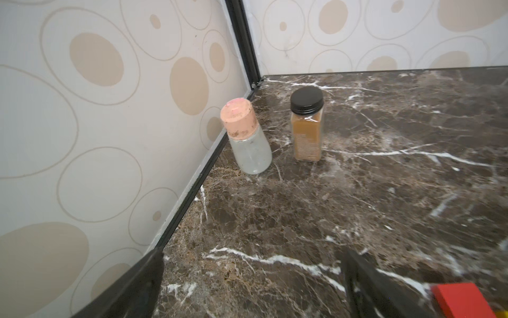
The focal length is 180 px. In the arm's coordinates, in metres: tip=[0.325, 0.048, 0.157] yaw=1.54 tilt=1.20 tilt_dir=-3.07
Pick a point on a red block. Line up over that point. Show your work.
Red block: at (463, 303)
Spot straight below the gripper: (287, 294)
Gap right in the image ~ 0.152 m
Gap up in the image ~ -0.012 m
Image right, in the arm's axes = (cos(yaw), sin(yaw)) = (cos(1.54), sin(1.54)) = (0.031, 1.000)
Image up, in the arm's axes = (-sin(yaw), cos(yaw)) = (-1.000, 0.031)
Move = gap right * image right + gap up * image up = 0.152 * (0.031, 1.000) + (-0.012) * (-1.000, 0.031) = (0.017, 0.152) m
New position = tip + move = (0.325, 0.048) + (0.017, 0.152) = (0.342, 0.200) m
Distance to move = sqrt(0.017**2 + 0.152**2) = 0.153 m
Already lined up (within 0.02 m)? 0.153 >= 0.02, so no
